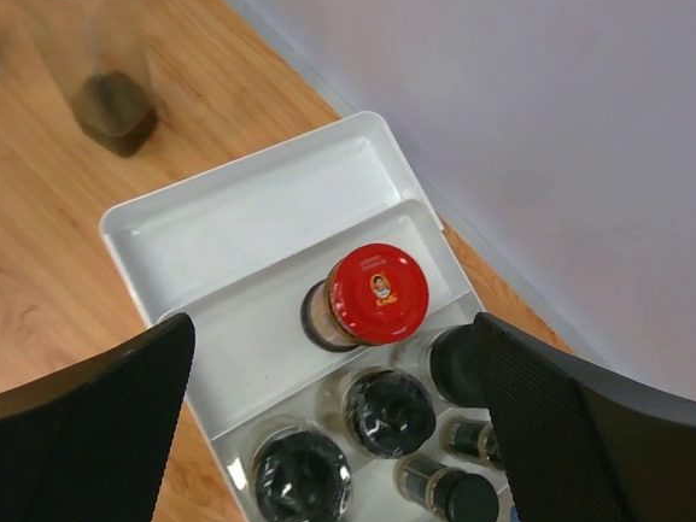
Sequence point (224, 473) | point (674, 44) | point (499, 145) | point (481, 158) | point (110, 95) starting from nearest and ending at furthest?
point (674, 44)
point (110, 95)
point (224, 473)
point (499, 145)
point (481, 158)

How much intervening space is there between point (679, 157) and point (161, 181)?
15.90 inches

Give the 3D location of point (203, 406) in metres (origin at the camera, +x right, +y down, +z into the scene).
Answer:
(-0.119, 0.120, 0.381)

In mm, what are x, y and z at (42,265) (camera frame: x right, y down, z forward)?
(-252, 4, 376)

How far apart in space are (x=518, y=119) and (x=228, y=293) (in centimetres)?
28.1

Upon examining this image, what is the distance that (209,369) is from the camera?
1.278 ft

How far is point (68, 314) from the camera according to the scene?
374 millimetres

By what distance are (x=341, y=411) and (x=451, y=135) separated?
268mm

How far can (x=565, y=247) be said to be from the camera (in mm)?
443

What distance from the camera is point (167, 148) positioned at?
0.428 metres

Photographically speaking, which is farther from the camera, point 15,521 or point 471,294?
point 471,294

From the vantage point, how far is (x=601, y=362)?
51.5 centimetres

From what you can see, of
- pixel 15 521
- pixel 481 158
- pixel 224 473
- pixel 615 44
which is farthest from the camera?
pixel 481 158

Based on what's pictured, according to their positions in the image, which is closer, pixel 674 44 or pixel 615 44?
pixel 674 44

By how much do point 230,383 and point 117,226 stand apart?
16.1 cm

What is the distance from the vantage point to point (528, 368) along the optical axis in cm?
10.9

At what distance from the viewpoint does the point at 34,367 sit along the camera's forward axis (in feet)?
1.175

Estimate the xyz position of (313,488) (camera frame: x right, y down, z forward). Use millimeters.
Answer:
(-21, 140, 284)

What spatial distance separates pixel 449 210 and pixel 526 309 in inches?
5.21

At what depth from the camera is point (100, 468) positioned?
0.090 m

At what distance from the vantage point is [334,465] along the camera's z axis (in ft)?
0.957

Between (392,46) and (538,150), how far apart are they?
0.154 metres

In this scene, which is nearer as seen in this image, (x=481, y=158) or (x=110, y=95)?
(x=110, y=95)
